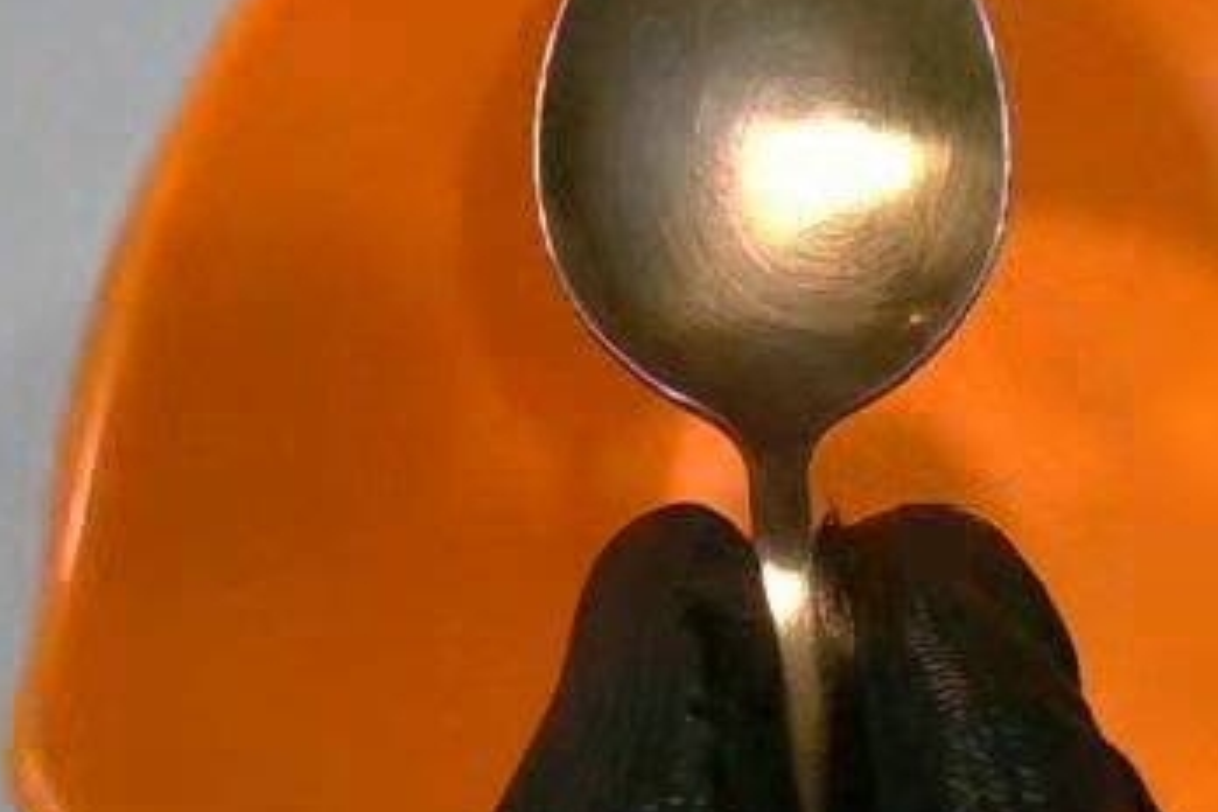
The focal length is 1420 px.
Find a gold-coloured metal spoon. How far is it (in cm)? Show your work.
Position in the image: (768, 92)
Endpoints: (543, 231), (932, 349)
Size in the image = sqrt((932 - 543)^2 + (349 - 231)^2) = 407 px
True size ≈ 3.4 cm
Depth = focal length * true size / size in the image = 1420 * 3.4 / 407 = 11.9 cm
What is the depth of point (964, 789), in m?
0.066
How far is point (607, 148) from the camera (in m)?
0.118
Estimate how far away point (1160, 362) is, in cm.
19.3
